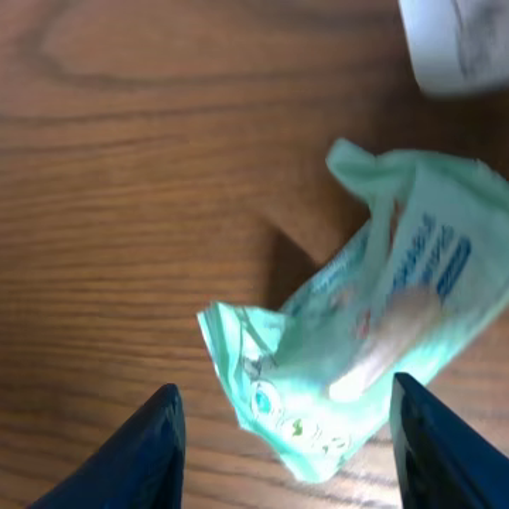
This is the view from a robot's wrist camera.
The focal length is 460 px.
How much should the claw move across and up or down to aim at the pale green packet?
64 mm to the right, then 17 mm up
how much further forward from the gripper tips to the pale green packet
60 mm
